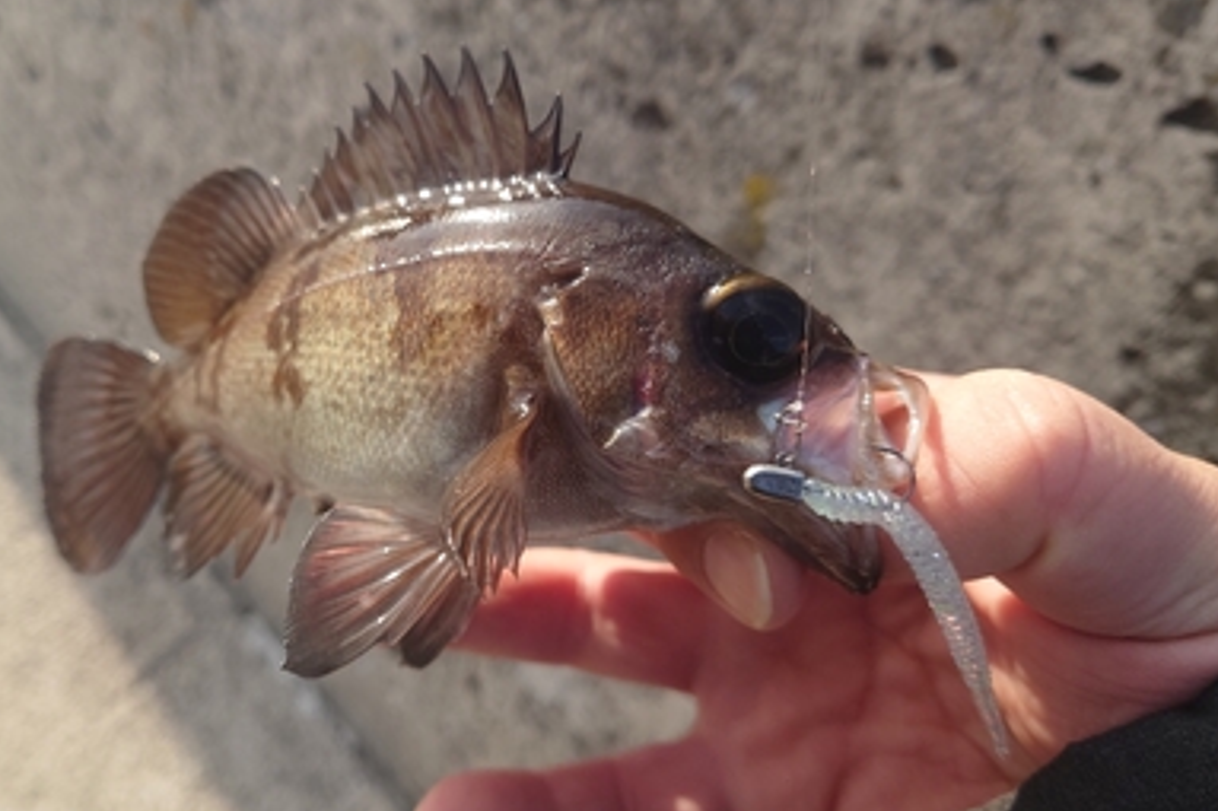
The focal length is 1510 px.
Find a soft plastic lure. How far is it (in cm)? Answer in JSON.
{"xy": [914, 554], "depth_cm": 20.4}
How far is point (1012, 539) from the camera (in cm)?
21.4
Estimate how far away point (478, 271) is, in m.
0.227
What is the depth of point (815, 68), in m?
0.281
